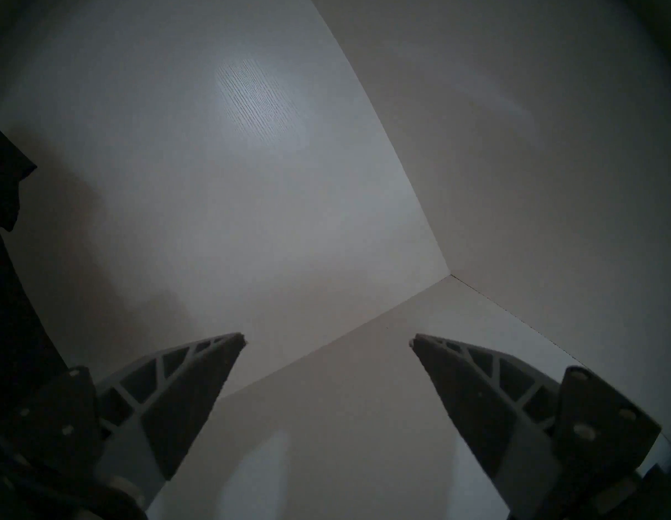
range offset the spot at pixel column 98, row 178 behind the spot at pixel column 449, row 88 - 7 inches
range offset the spot at pixel column 185, row 322 behind the spot at pixel column 502, row 323 - 5 inches
spatial distance the spot at pixel column 389, row 267 to the spot at pixel column 185, row 322 - 16 inches
the spot at pixel column 502, row 323 ↔ the spot at pixel column 417, row 238 distance - 8 inches
